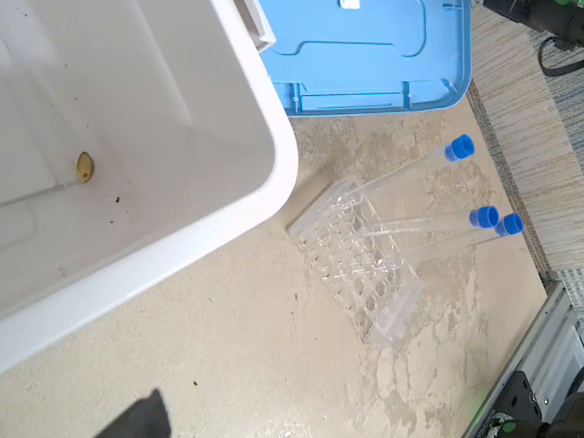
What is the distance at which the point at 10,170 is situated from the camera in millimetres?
311

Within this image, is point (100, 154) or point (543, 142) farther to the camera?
point (543, 142)

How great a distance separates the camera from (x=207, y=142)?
0.23 m

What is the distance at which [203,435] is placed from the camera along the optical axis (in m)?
0.35

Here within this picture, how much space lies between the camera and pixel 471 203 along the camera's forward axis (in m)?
0.58

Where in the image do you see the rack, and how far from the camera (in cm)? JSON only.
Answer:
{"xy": [360, 271], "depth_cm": 44.8}

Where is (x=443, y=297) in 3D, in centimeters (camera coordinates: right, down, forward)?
(18.2, 8.7, 51.4)

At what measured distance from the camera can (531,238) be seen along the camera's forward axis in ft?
2.25

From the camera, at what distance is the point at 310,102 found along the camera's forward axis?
35.4cm

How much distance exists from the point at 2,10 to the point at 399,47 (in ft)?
0.94

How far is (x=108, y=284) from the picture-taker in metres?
0.16

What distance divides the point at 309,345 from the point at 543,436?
260 millimetres

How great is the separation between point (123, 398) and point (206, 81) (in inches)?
8.25

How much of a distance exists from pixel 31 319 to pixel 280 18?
10.49 inches

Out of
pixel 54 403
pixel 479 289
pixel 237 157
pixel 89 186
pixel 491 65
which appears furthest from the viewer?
pixel 491 65

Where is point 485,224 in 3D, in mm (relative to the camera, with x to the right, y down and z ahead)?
(149, 4, 321)

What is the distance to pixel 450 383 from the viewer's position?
0.49 meters

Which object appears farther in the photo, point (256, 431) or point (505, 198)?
point (505, 198)
